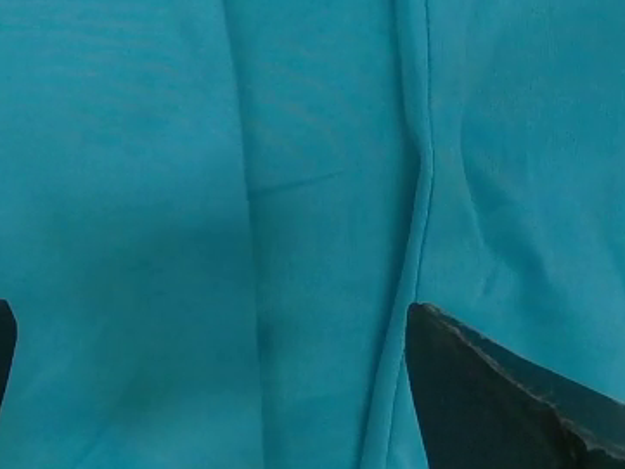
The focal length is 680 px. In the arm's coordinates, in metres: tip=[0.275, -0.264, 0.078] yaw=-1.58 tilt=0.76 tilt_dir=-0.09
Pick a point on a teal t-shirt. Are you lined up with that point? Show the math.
Teal t-shirt: at (78, 132)
Spot straight below the gripper: (200, 273)
Error right in the picture ≈ -0.035 m
Error up in the picture ≈ 0.041 m
Picture right, in the arm's axes = (cos(yaw), sin(yaw)) = (cos(-1.58), sin(-1.58)) = (-0.009, -1.000)
Picture up, in the arm's axes = (-sin(yaw), cos(yaw)) = (1.000, -0.009)
Move = error right · picture right + error up · picture up = -0.035 · (-0.009, -1.000) + 0.041 · (1.000, -0.009) = (0.041, 0.035) m
Goal = tip + move = (0.275, -0.264) + (0.041, 0.035) = (0.316, -0.229) m
Length of the move = √(0.041² + 0.035²) = 0.054 m
Lined up (within 0.02 m)? 0.054 ≥ 0.02, so no
